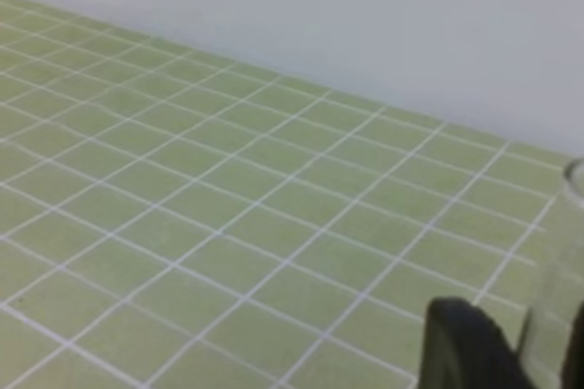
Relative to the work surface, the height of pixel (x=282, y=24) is 42 mm.
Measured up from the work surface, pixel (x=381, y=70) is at 24 mm.
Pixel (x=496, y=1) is 92 mm above the work surface.
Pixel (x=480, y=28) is 72 mm above the work surface.
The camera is 254 mm above the work surface.
